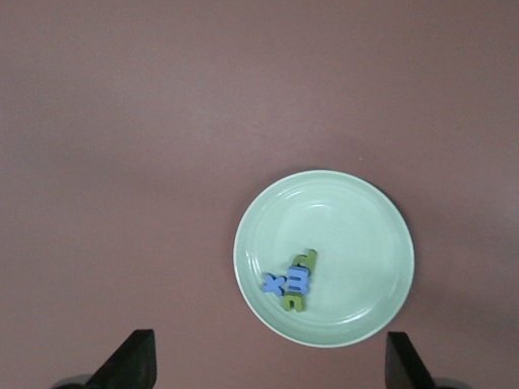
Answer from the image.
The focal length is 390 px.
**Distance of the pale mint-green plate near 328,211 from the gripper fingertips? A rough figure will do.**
11 inches

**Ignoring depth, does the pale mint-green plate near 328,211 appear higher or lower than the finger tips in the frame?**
higher

